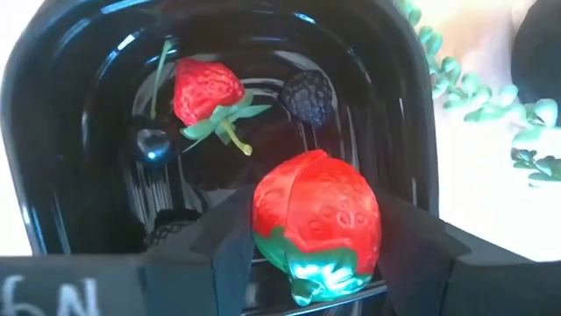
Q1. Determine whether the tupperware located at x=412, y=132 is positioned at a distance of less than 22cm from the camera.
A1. yes

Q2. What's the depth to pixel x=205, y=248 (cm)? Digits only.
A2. 6.4

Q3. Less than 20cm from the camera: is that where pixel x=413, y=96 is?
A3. yes

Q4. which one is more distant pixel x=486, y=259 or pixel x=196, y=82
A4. pixel x=196, y=82

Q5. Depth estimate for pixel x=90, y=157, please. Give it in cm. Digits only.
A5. 11.9

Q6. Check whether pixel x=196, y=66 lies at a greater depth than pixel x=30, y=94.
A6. yes

